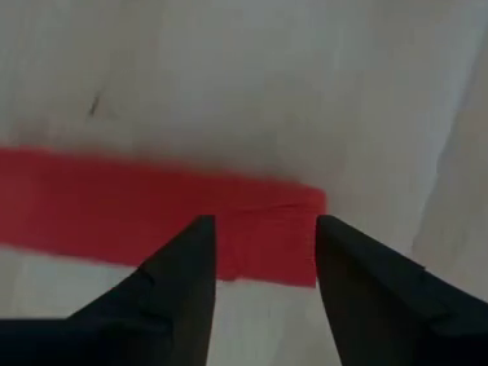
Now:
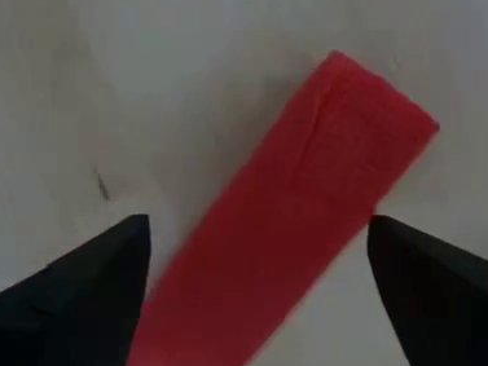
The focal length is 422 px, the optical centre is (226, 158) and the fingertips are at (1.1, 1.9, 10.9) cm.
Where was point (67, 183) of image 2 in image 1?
[73, 79]
